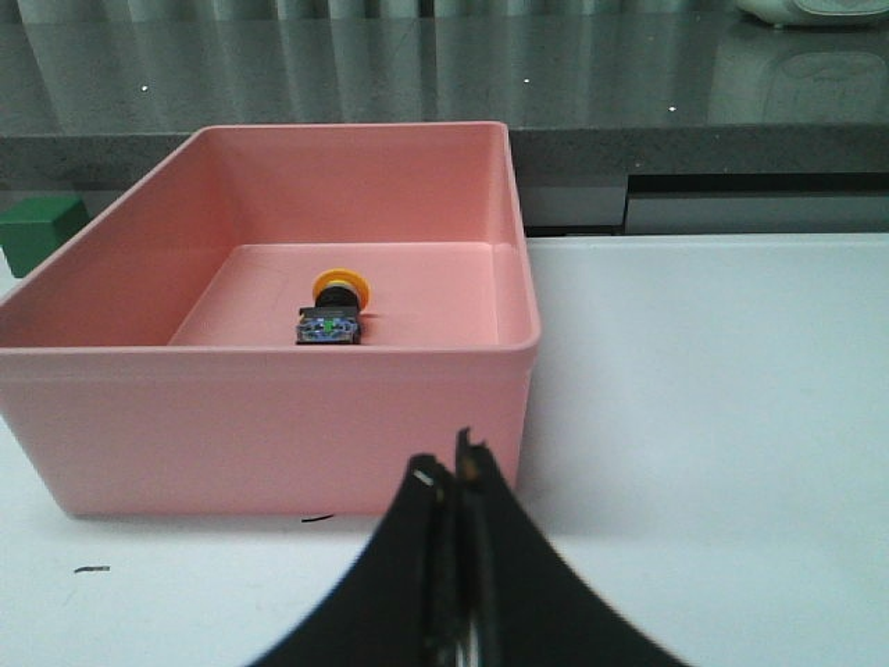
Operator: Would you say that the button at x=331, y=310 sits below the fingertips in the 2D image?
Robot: No.
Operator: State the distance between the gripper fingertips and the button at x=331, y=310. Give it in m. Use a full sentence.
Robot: The distance from the fingertips to the button at x=331, y=310 is 0.321 m.
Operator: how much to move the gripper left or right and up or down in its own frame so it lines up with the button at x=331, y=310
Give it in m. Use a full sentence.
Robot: Aligning the claw with the button at x=331, y=310 in the gripper's own frame takes 0.073 m left and 0.075 m down.
